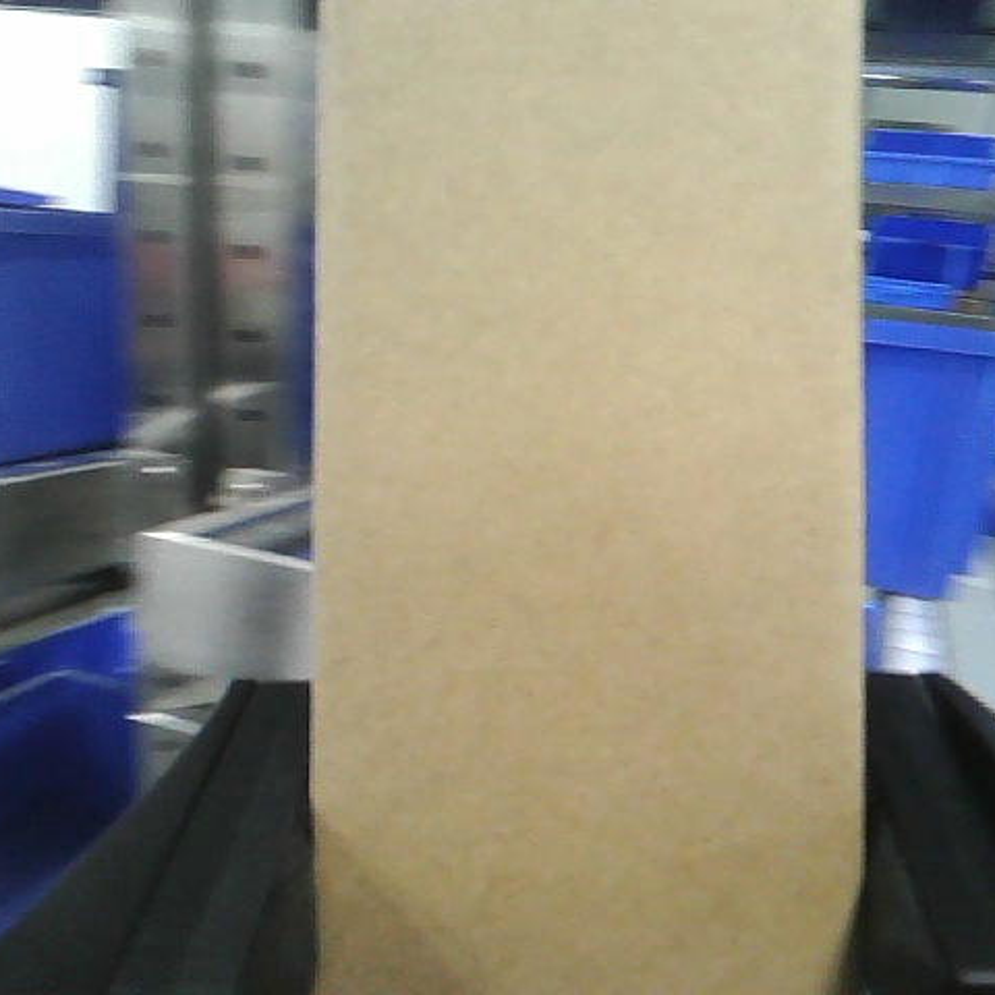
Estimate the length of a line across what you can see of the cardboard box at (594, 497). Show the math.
Real size ≈ 4.7 cm
Edges: (318, 497), (861, 497)
Apparent size = 861 − 318 = 543 px
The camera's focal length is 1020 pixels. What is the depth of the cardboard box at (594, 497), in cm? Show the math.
Depth = focal length × real size / apparent size = 1020 × 4.7 / 543 = 8.8 cm
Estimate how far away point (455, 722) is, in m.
0.090
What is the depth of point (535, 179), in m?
0.089
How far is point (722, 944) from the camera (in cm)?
9.0
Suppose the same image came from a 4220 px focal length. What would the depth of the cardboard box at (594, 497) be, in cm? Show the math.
Depth = focal length × real size / apparent size = 4220 × 4.7 / 543 = 36.5 cm
